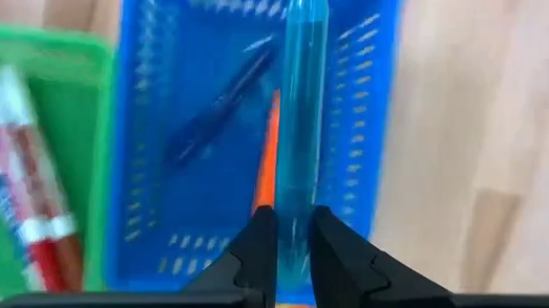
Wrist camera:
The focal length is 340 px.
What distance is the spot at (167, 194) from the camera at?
approximately 7.6 in
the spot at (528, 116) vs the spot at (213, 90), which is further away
the spot at (528, 116)
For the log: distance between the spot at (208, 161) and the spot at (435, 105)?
approximately 6.0 in
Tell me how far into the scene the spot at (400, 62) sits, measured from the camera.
approximately 8.9 in
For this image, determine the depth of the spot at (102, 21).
approximately 7.8 in
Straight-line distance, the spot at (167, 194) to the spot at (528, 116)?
approximately 9.6 in
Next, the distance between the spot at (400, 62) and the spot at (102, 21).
approximately 7.3 in
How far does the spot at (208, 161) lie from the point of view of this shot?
approximately 7.7 in
